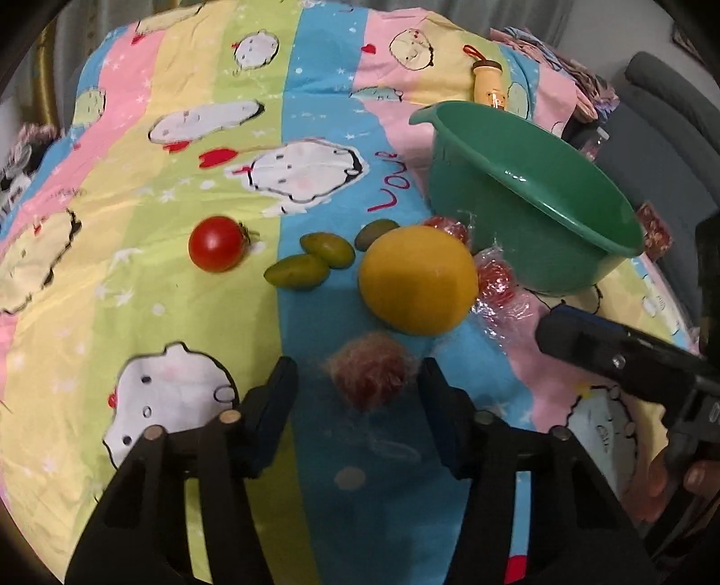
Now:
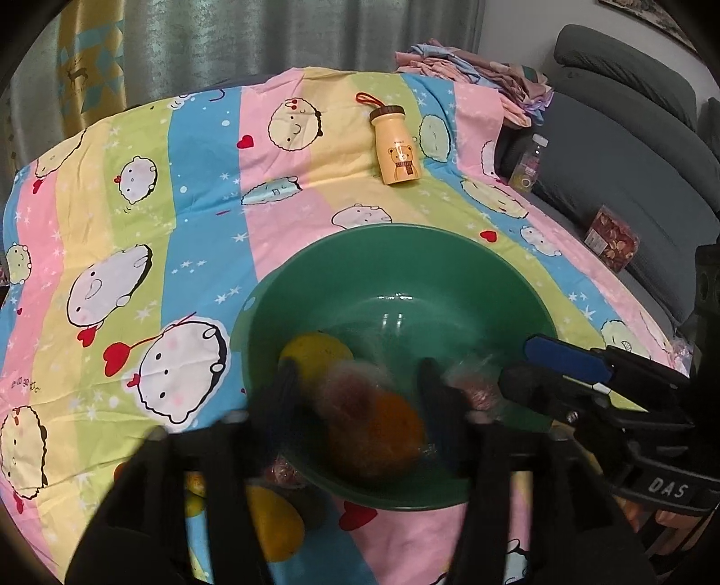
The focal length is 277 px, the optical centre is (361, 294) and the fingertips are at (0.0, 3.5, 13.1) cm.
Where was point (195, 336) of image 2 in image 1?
[325, 150]
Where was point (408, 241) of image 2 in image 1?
[522, 133]
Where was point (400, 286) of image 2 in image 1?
[507, 166]
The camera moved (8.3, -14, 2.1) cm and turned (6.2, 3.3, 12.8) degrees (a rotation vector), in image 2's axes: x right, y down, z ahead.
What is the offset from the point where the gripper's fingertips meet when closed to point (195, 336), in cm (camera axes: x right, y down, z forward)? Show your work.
Match in image 1: (325, 150)
Lens distortion: too large to triangulate
Depth by eye ≈ 22.9 cm
Right of the camera ≈ -15.8 cm
Down from the camera ≈ 4.0 cm
Offset = (right, down, depth) − fingertips = (-15.8, 4.0, 22.9) − (0.0, 3.5, 13.1) = (-15.8, 0.5, 9.8) cm
Is that point where the fingertips would close? no
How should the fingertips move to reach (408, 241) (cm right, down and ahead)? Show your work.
Match in image 1: (522, 133)
Lens distortion: too large to triangulate
Depth by eye ≈ 23.3 cm
Right of the camera ≈ 4.1 cm
Down from the camera ≈ -4.5 cm
Offset = (right, down, depth) − fingertips = (4.1, -4.5, 23.3) − (0.0, 3.5, 13.1) = (4.1, -8.0, 10.2) cm
Is that point where the fingertips would close? no
